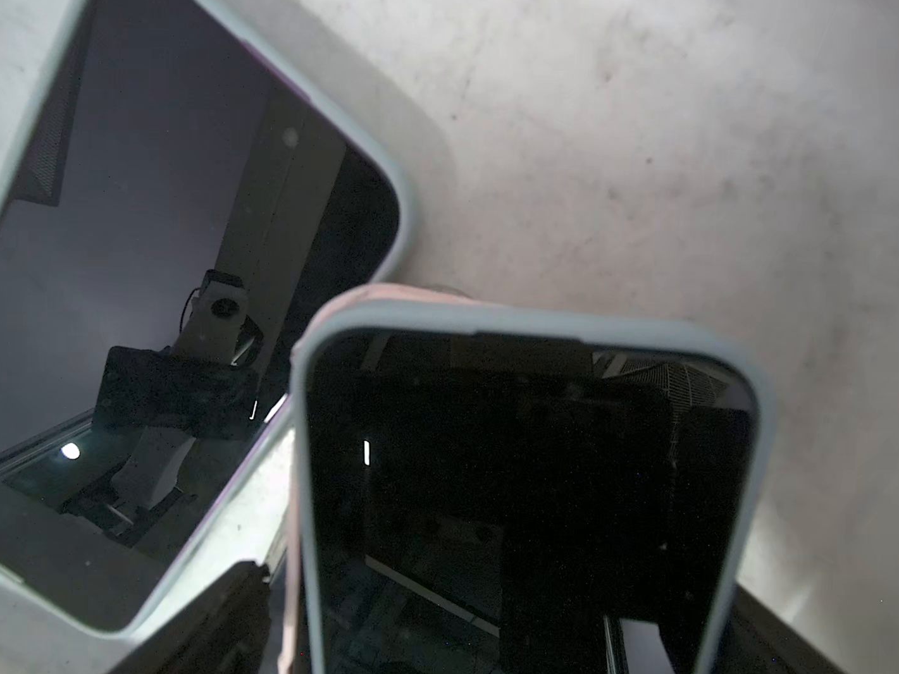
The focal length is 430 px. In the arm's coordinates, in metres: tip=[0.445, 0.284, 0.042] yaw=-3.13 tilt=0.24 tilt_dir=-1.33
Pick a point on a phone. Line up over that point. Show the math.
Phone: pixel (204, 203)
Going straight down, the gripper lands at: (471, 538)
Gap right in the picture: about -0.058 m
Gap up in the picture: about 0.076 m
Picture right, in the arm's axes = (cos(yaw), sin(yaw)) = (cos(-3.13), sin(-3.13)) = (-1.000, -0.012)
Picture up, in the arm's axes = (-sin(yaw), cos(yaw)) = (0.012, -1.000)
Move = gap right * picture right + gap up * picture up = -0.058 * (-1.000, -0.012) + 0.076 * (0.012, -1.000) = (0.059, -0.075) m
Target = tip + move = (0.445, 0.284) + (0.059, -0.075) = (0.504, 0.209) m
Length of the move = sqrt(0.059^2 + (-0.075)^2) = 0.095 m
Already lined up (within 0.02 m)? 0.095 >= 0.02, so no
